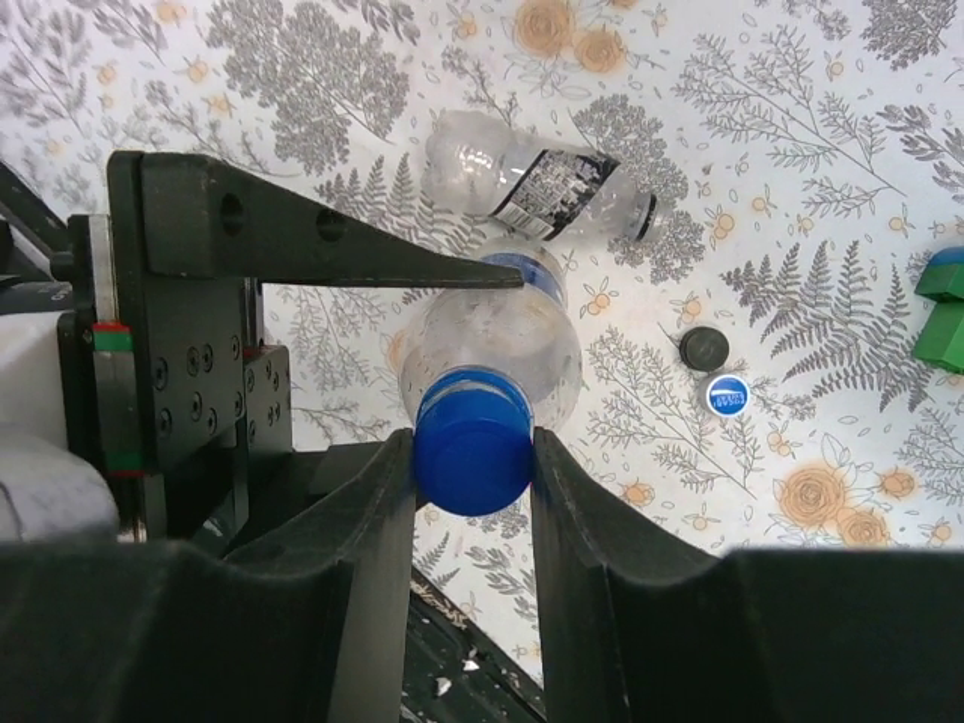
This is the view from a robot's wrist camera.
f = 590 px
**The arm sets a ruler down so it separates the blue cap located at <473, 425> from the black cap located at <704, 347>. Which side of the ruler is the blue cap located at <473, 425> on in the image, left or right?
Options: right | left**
left

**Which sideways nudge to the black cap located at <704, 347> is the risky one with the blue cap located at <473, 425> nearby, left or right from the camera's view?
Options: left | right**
left

